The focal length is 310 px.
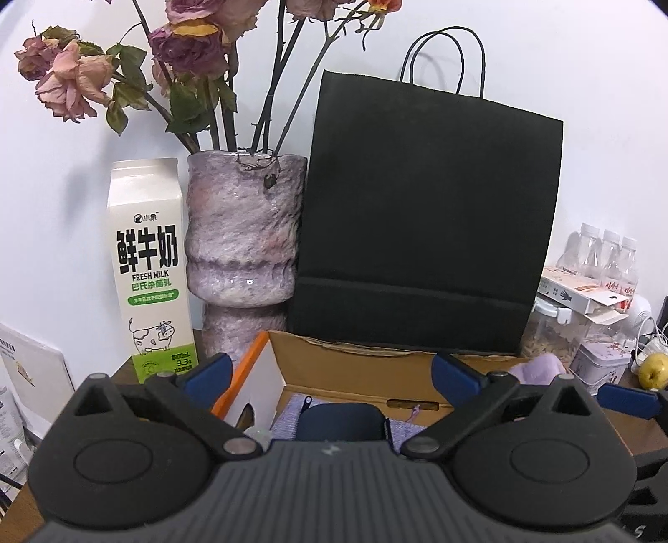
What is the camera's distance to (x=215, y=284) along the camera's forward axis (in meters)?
0.28

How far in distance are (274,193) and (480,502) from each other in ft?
0.88

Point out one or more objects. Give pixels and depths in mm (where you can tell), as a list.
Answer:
- open cardboard box [359, 368]: 302 mm
- black bag [422, 226]: 277 mm
- milk carton [148, 272]: 248 mm
- green apple [654, 376]

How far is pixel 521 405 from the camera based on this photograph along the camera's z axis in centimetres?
8.0

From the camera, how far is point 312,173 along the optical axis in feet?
0.88

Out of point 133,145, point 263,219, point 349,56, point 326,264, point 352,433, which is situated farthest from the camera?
point 133,145

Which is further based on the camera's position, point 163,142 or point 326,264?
point 163,142

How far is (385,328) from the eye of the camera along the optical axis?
305mm

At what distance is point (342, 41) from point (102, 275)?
0.51m

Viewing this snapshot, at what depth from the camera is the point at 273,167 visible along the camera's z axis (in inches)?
10.13

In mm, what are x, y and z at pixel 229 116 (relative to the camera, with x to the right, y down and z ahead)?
(-90, -142, 237)

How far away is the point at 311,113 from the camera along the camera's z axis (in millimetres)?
347

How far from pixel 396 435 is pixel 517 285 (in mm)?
191

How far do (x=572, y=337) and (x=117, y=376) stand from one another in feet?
1.82

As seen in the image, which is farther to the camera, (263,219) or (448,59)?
(448,59)

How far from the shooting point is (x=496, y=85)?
12.47 inches

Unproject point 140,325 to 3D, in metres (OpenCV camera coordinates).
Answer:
(-0.185, 0.045, 0.256)

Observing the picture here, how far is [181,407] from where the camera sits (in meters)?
0.07
